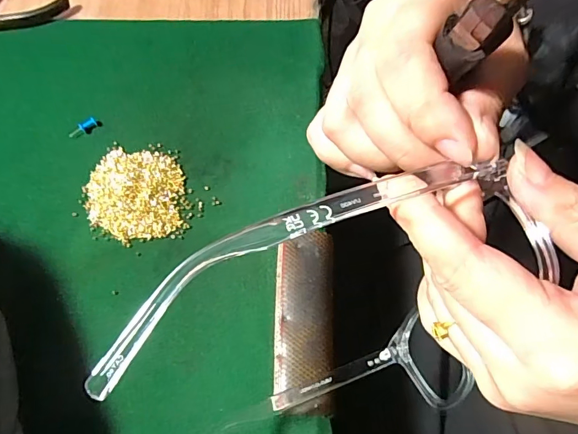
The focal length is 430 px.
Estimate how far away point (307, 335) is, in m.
0.276
